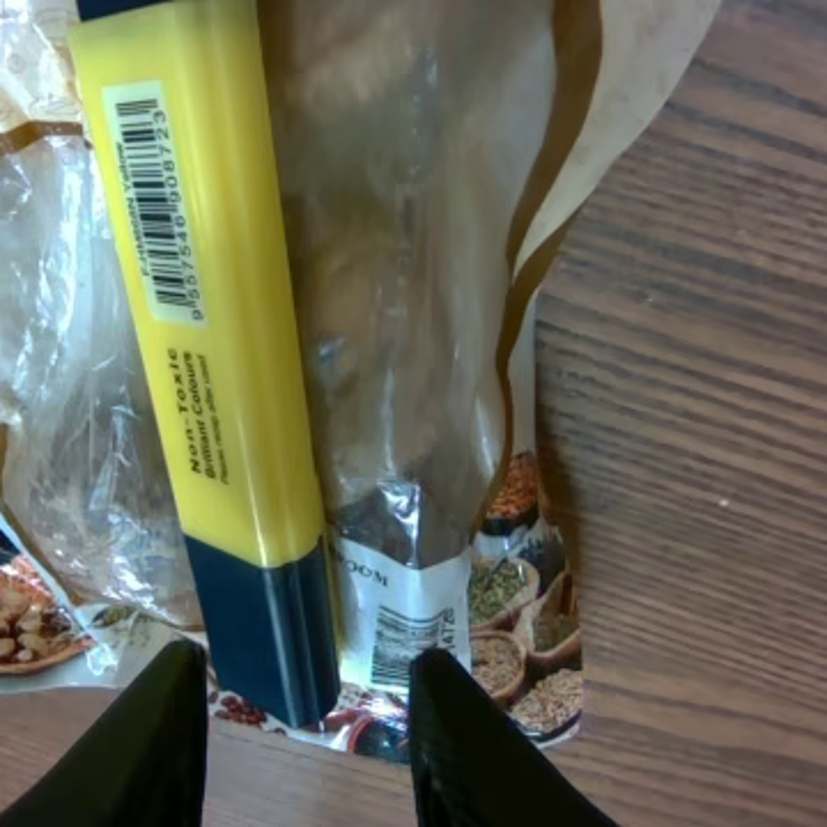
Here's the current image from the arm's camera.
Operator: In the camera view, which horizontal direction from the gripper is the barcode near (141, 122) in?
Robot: left
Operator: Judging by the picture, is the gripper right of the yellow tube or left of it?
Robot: right
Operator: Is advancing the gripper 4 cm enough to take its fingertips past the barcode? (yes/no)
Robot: yes
